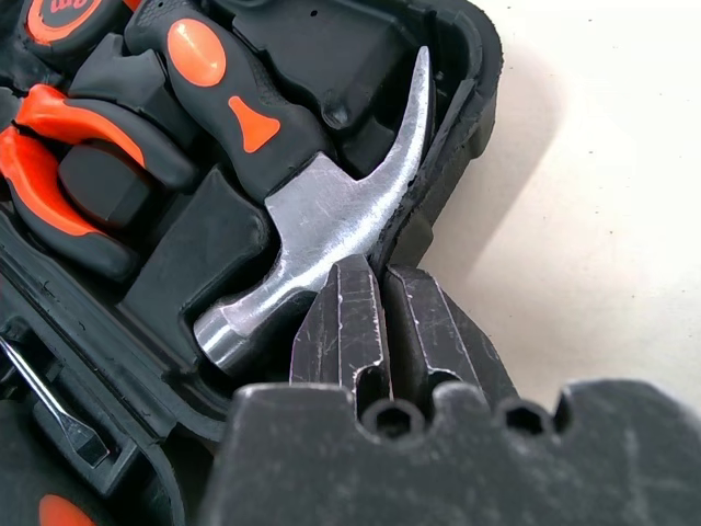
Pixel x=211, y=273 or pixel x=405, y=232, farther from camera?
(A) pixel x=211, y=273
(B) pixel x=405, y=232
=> (A)
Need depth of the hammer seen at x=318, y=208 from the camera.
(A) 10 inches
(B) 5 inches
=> (B)
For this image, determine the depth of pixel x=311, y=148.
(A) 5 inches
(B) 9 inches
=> (A)
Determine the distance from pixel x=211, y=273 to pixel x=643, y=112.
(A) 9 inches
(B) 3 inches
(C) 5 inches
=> (C)
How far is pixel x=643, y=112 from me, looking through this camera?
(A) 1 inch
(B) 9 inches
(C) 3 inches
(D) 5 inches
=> (D)
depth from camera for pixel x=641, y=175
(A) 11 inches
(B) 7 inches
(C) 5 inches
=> (C)
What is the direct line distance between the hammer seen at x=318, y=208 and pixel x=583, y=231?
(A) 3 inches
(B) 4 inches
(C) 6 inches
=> (A)
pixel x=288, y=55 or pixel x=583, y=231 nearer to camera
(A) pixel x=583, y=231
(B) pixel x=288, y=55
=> (A)
